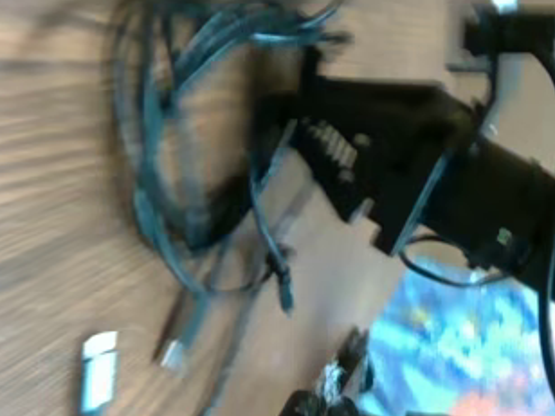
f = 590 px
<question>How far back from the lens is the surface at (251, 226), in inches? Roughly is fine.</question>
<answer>14 in.</answer>
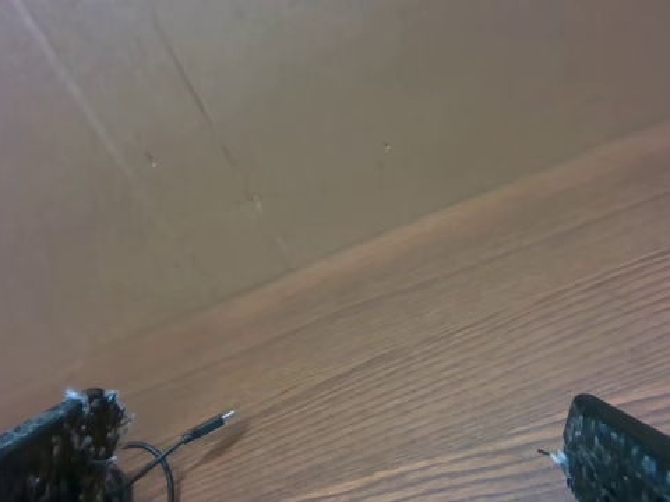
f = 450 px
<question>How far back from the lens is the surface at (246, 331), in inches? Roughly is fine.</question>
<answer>23 in.</answer>
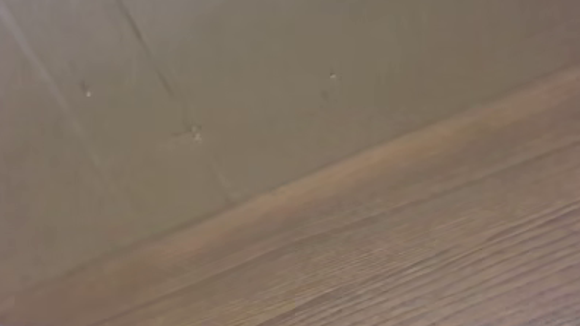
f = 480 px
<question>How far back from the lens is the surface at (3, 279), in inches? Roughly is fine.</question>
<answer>28 in.</answer>
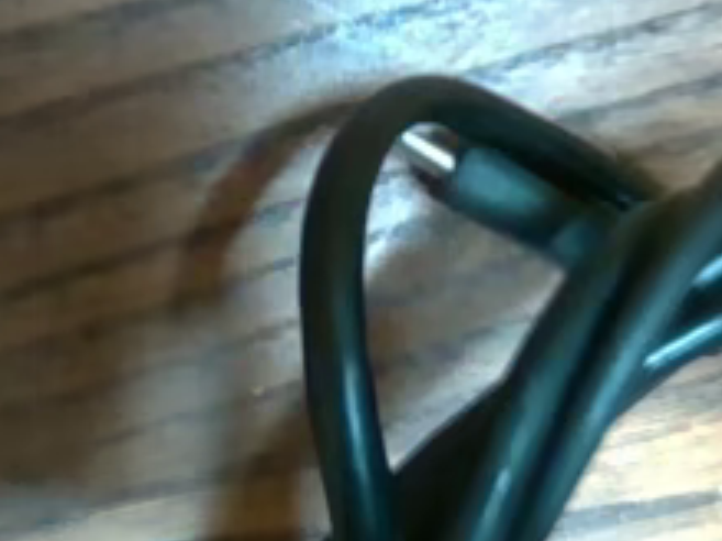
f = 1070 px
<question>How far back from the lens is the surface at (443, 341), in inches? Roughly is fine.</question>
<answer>5 in.</answer>
